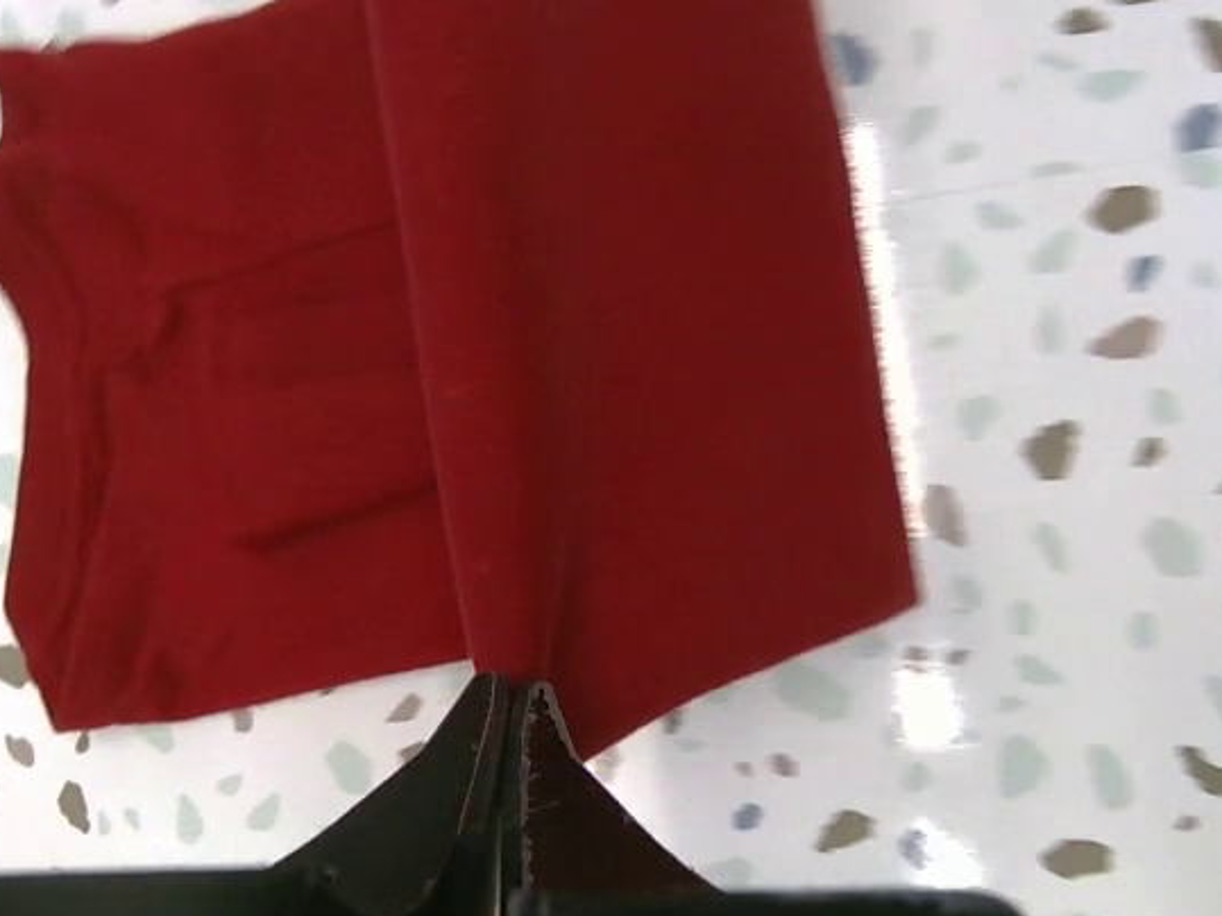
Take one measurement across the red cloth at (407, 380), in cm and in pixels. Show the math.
Physical size ≈ 28.9 cm
Endpoints: (26, 427), (868, 324)
Size in pixels = √((868 − 26)² + (427 − 324)²) = 848 px
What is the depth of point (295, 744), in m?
0.307
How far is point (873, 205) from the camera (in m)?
0.281
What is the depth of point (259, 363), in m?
0.296
